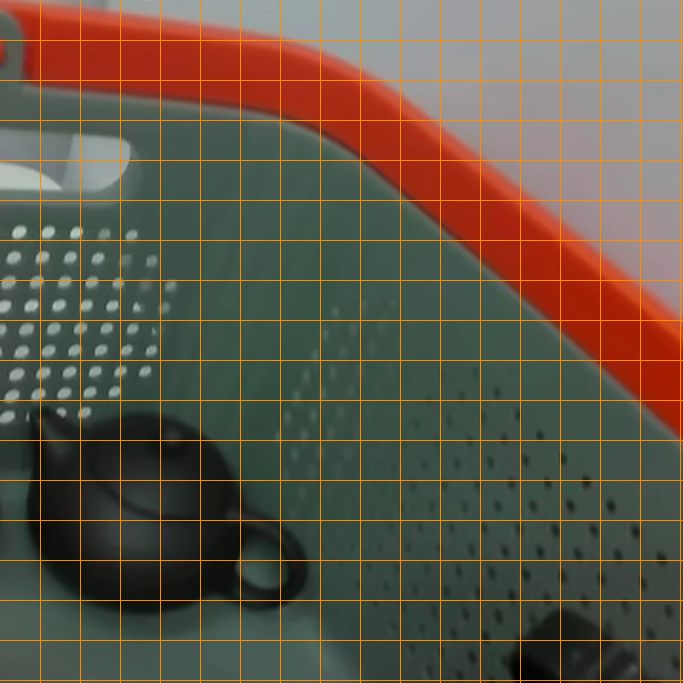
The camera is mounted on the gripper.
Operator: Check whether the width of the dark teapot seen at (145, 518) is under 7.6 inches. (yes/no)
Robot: Yes.
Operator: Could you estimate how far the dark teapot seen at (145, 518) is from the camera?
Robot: The dark teapot seen at (145, 518) is at a depth of 15.5 inches.
